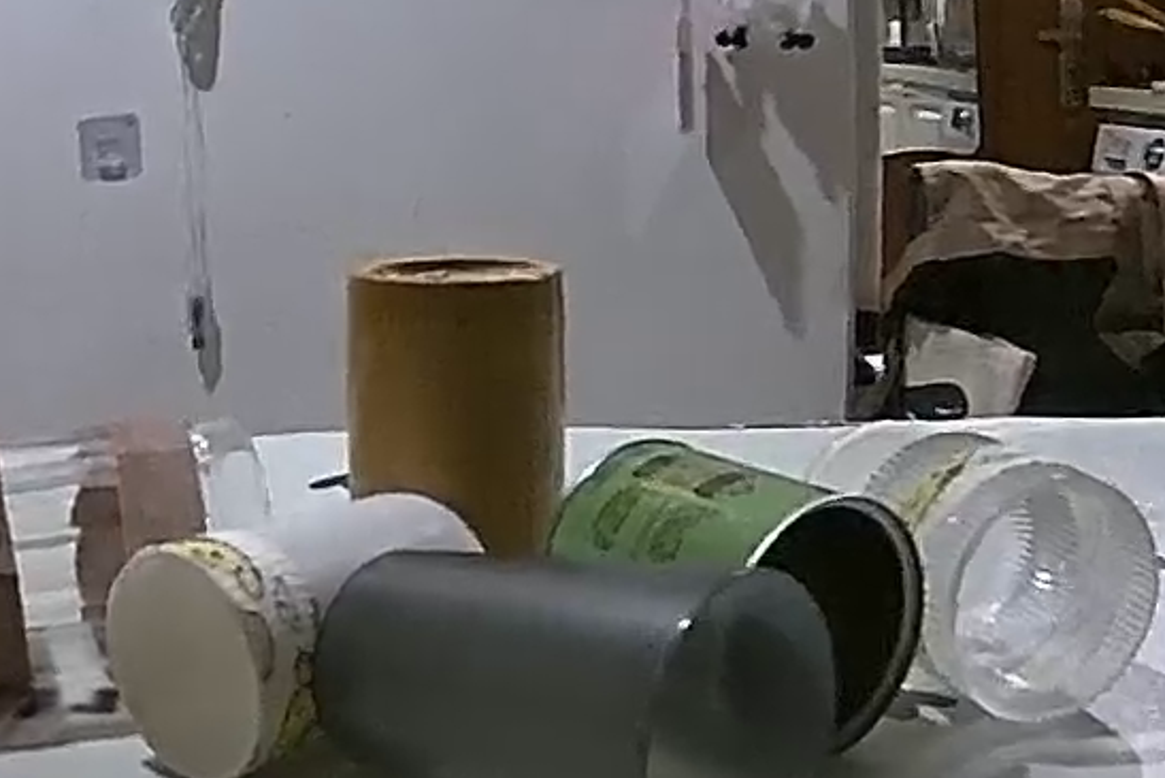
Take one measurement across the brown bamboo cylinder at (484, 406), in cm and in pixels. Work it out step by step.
True size: about 6.9 cm
Opposite edges: (348, 406), (563, 406)
Size in the image = 563 - 348 = 215 px
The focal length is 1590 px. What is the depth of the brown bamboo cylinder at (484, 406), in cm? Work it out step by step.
Distance from the camera = focal length * true size / size in the image = 1590 * 6.9 / 215 = 51.0 cm
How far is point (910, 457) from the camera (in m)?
0.484
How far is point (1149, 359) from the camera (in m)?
1.409
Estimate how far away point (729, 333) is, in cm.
144.0
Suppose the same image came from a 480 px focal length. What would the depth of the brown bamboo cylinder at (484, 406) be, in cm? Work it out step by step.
Distance from the camera = focal length * true size / size in the image = 480 * 6.9 / 215 = 15.4 cm
